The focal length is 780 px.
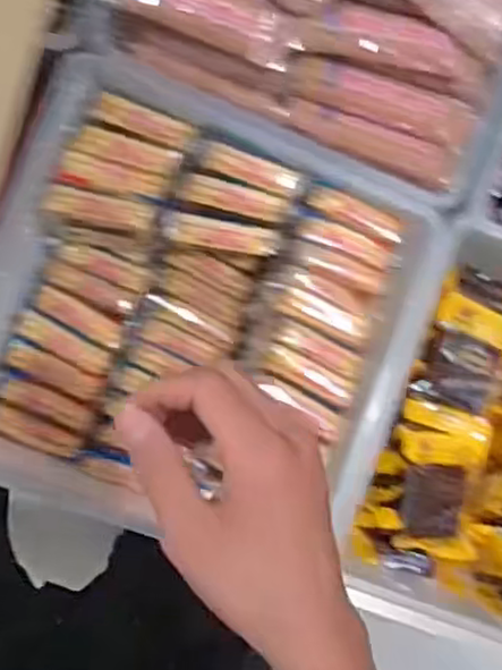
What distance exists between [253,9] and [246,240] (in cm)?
15.6

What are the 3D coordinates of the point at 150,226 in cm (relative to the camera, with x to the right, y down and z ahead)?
(-7.3, -7.8, 57.1)

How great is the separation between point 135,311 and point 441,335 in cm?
25.1

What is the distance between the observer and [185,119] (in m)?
0.573

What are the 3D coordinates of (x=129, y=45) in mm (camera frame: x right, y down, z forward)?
(-84, -200, 556)

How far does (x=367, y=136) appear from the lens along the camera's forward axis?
0.570 metres

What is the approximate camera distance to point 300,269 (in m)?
0.585

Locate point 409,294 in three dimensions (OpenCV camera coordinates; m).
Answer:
(0.119, -0.030, 0.585)

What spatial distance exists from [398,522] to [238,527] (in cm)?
33.3

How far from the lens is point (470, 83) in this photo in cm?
55.7

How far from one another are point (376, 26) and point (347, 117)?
6.2 centimetres

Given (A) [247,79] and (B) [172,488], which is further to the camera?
(A) [247,79]

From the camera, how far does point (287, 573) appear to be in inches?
12.50

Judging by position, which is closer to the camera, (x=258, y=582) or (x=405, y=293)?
(x=258, y=582)

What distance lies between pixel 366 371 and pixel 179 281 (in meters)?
0.166

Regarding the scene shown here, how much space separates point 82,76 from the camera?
55.7 cm

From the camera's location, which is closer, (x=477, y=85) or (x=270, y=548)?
(x=270, y=548)

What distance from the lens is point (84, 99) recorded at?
1.840ft

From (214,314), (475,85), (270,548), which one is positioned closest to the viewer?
(270,548)

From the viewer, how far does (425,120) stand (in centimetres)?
56.2

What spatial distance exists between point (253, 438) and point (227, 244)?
0.277 metres

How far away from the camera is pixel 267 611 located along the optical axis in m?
0.317

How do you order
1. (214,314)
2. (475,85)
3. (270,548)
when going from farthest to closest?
(214,314) → (475,85) → (270,548)
